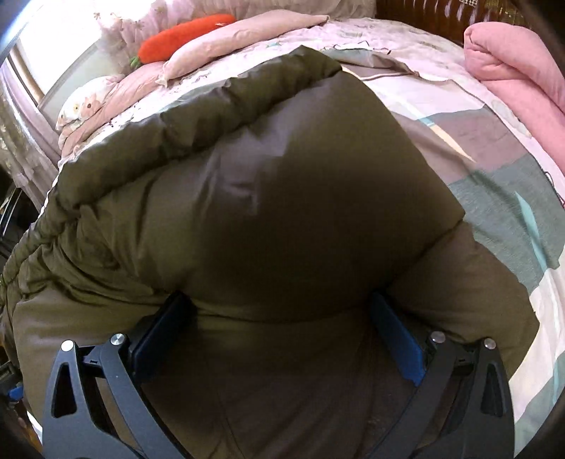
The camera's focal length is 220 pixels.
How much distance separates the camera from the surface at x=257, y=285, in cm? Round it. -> About 9 cm from the camera.
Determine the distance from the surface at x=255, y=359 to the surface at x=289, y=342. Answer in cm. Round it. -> Straight line: 2 cm.
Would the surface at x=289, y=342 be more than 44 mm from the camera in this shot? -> Yes.
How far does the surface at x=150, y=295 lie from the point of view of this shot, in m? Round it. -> Roughly 0.09 m.
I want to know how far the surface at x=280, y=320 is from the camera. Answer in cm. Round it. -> Around 9 cm.
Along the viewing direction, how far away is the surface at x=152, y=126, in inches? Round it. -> Close to 3 in.
